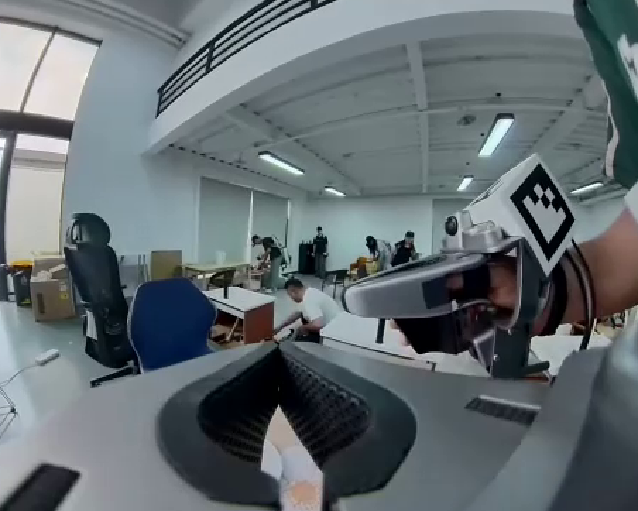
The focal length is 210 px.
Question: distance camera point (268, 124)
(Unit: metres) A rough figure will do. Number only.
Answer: 2.5

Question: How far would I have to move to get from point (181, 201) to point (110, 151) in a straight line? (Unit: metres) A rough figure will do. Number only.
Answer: 1.5

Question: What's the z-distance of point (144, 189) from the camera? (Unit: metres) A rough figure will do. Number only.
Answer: 2.6

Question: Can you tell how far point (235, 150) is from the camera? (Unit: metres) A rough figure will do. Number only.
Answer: 3.4

